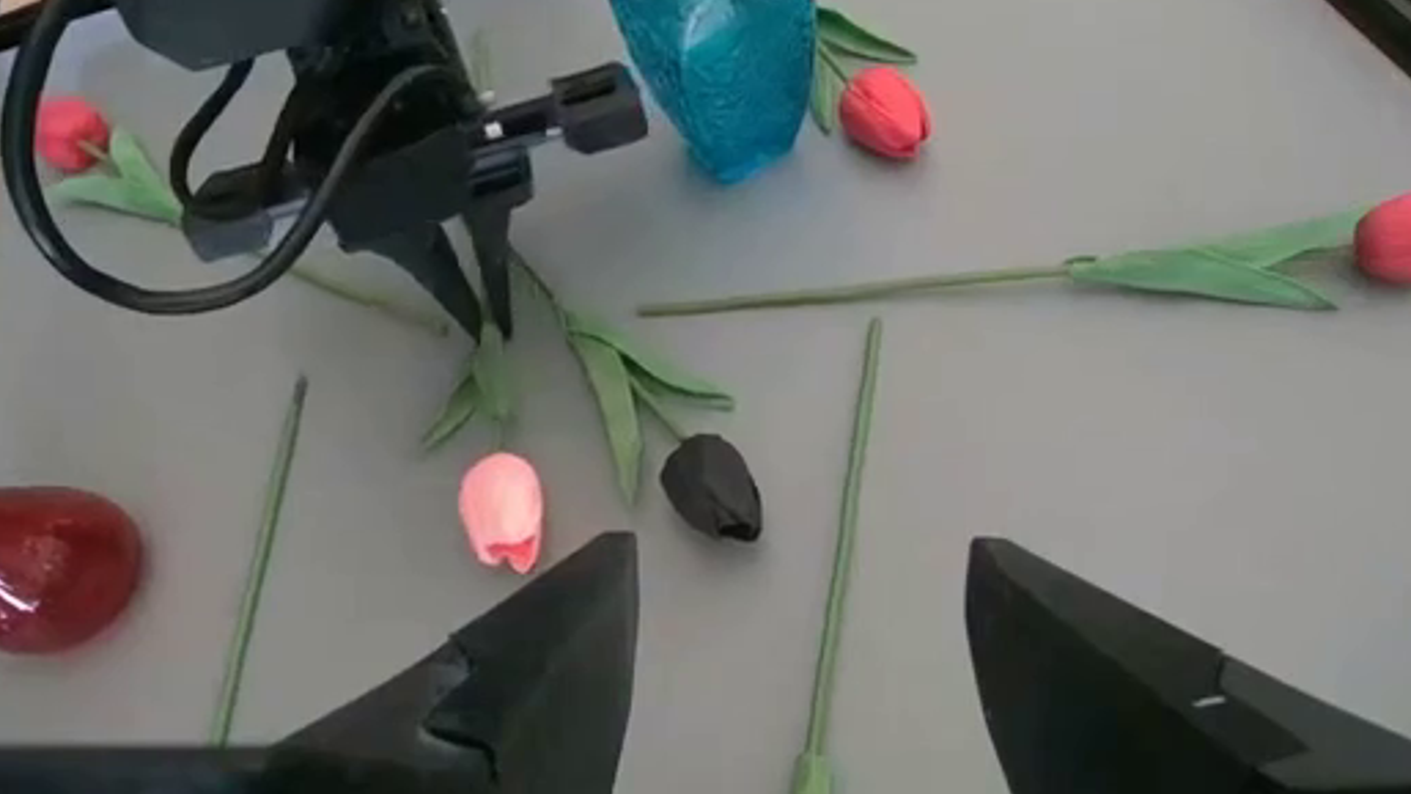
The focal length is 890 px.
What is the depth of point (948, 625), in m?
0.32
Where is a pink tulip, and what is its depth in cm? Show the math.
Pixel: (498, 509)
Endpoints: (502, 451), (502, 564)
Apparent span = 564 − 451 = 113 px
Actual span ≈ 4.4 cm
Distance = focal length × actual span / apparent span = 890 × 4.4 / 113 = 34.7 cm
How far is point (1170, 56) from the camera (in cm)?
42.0
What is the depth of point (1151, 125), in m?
0.40
